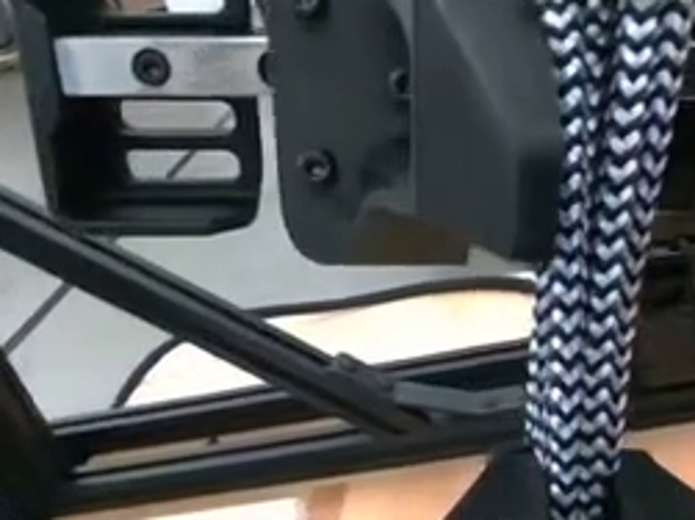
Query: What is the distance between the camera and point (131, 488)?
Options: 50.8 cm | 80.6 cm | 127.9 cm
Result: 50.8 cm
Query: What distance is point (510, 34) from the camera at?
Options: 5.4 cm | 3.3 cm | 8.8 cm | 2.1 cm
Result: 8.8 cm
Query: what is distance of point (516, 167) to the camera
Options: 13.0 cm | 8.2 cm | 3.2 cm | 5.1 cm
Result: 8.2 cm
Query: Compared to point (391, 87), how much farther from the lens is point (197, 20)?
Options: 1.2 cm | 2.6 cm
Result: 2.6 cm
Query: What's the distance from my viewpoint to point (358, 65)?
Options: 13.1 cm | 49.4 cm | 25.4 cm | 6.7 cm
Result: 13.1 cm
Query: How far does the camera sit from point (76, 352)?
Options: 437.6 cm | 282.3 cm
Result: 282.3 cm
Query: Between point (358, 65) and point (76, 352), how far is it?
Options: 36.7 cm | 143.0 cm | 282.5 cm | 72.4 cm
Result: 282.5 cm
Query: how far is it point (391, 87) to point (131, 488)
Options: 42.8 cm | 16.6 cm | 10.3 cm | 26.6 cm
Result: 42.8 cm
